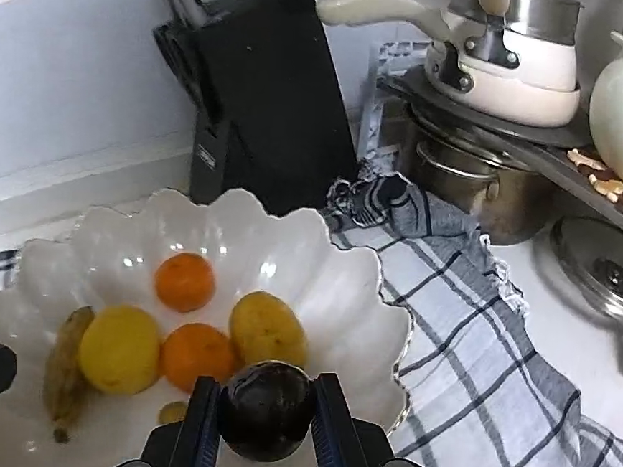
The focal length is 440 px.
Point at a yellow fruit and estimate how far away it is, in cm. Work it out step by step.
Position in the image: (120, 343)
Edge pixels: (117, 393), (121, 305)
Span in the image = sqrt((121 - 117)^2 + (393 - 305)^2) = 88 px
Actual span ≈ 5.6 cm
Depth = focal length * actual span / span in the image = 440 * 5.6 / 88 = 28.0 cm
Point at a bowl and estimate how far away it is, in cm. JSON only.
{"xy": [113, 252], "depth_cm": 34.4}
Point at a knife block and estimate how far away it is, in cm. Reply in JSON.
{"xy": [256, 71], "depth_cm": 33.4}
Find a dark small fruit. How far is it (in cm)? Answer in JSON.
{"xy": [268, 401], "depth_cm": 10.7}
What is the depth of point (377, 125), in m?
0.488
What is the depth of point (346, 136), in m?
0.418
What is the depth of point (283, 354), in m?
0.277
